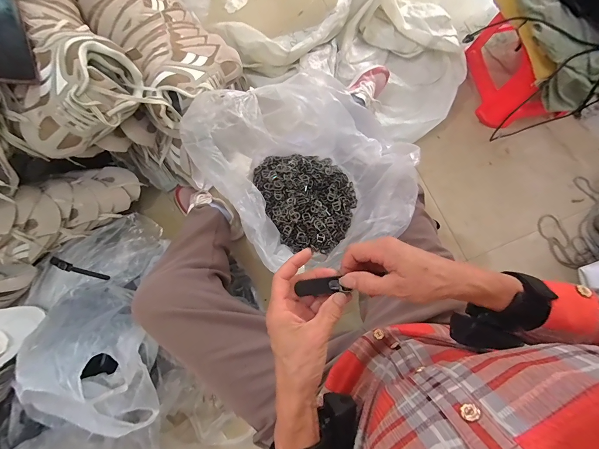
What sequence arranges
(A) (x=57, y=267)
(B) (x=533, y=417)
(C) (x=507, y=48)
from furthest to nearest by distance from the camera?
1. (C) (x=507, y=48)
2. (A) (x=57, y=267)
3. (B) (x=533, y=417)

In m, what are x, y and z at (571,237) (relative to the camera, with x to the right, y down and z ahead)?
(0.834, 0.040, 0.873)

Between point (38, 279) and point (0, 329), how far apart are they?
11.6 centimetres

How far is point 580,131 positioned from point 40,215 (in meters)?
1.59

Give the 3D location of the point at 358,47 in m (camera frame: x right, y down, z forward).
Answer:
(0.203, -0.604, 0.974)

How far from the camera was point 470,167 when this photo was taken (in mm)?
906

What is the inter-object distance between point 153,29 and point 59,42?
180mm

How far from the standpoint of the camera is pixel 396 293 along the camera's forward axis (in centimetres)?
27.4

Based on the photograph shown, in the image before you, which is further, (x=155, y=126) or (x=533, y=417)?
(x=155, y=126)

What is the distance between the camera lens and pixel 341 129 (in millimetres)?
539

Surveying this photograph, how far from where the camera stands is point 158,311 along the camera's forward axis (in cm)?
40.8

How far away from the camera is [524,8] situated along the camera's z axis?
682 millimetres

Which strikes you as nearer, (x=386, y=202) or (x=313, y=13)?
(x=386, y=202)

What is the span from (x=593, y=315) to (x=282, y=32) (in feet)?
3.60

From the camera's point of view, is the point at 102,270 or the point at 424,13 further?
the point at 424,13

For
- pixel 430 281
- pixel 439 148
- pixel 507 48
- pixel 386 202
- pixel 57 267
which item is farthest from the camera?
pixel 507 48

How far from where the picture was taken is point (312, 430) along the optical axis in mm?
271

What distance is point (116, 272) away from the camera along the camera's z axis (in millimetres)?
665

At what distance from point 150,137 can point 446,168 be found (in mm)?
846

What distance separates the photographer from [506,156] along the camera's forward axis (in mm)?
919

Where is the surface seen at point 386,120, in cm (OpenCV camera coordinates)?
(27.1, -32.5, 89.1)

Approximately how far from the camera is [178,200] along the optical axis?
830mm

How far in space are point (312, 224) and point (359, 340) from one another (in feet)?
0.86
